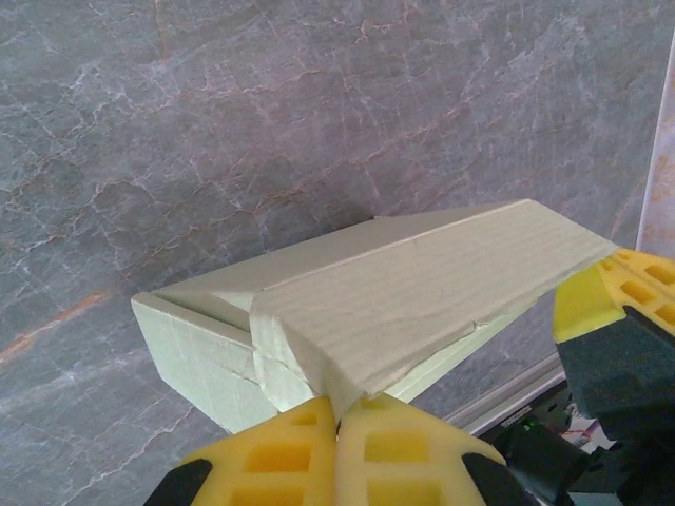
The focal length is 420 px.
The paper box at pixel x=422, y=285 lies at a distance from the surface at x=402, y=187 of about 0.169 metres.
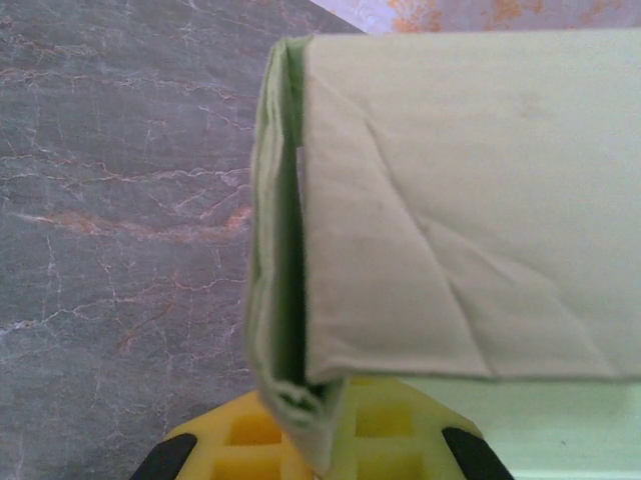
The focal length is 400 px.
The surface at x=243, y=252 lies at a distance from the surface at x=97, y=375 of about 0.088 metres.
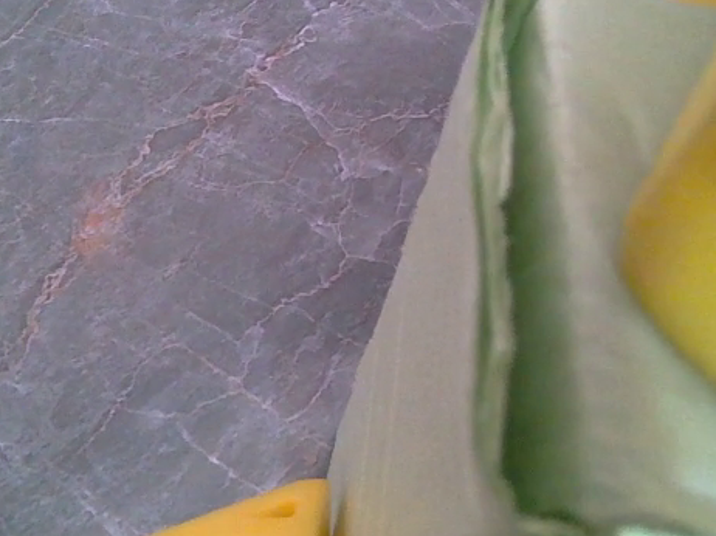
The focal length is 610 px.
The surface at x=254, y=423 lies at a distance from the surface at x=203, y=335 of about 0.023 metres.
